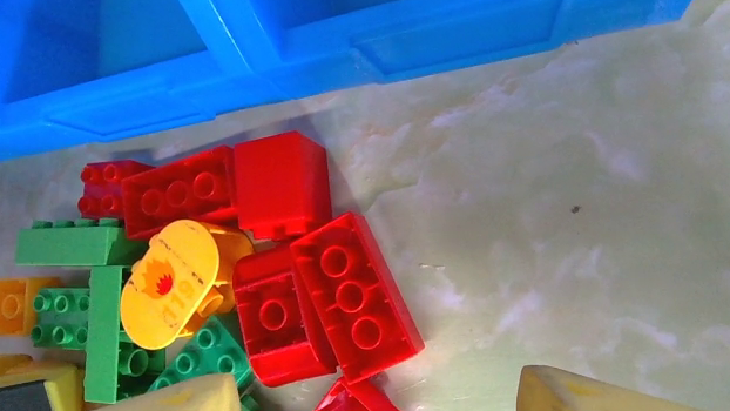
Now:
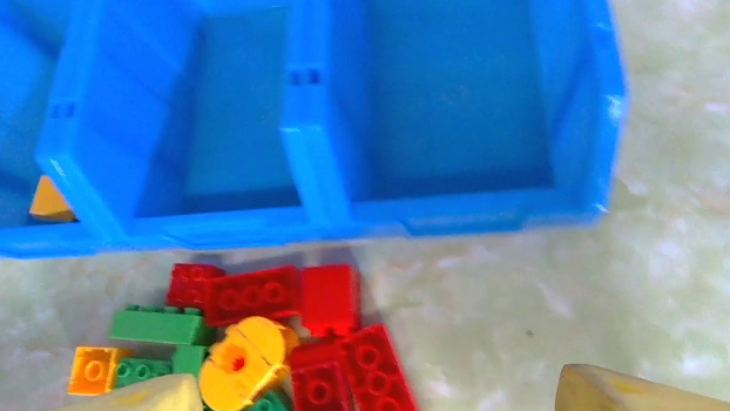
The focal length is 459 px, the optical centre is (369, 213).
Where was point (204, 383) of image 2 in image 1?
[125, 313]
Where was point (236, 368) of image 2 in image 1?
[161, 290]
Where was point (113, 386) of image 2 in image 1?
[32, 324]
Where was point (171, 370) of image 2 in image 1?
[92, 299]
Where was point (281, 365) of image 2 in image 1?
[218, 283]
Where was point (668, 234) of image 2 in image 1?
out of view
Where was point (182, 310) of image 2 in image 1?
[96, 222]
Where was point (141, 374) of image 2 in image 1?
[60, 306]
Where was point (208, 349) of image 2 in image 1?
[129, 269]
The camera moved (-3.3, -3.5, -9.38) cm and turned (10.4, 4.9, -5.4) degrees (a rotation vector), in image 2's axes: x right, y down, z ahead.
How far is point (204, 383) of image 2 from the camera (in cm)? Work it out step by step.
Match in image 1: (125, 313)
Lens distortion: small
Without the rotation = (125, 313) rotated by (-10.4, -4.9, 5.4) degrees = (43, 384)
Shift in x = 43 - 204 = -161 px
Pixels from centre = 43 - 369 = -326 px
Depth = (focal length · move right - pixels from centre · move ahead) / shift = (459 · (-3.3) - (-326) · (-9.38)) / (-161) = (-1514.7 - 3057.88) / (-161) = -4572.58 / (-161) = 28.4 cm
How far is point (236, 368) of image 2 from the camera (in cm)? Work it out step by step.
Match in image 1: (161, 290)
Lens distortion: small
Without the rotation = (161, 290) rotated by (-10.4, -4.9, 5.4) degrees = (89, 361)
Shift in x = 89 - 236 = -147 px
Pixels from centre = 89 - 369 = -280 px
Depth = (focal length · move right - pixels from centre · move ahead) / shift = (459 · (-3.3) - (-280) · (-9.38)) / (-147) = (-1514.7 - 2626.4) / (-147) = -4141.1 / (-147) = 28.2 cm
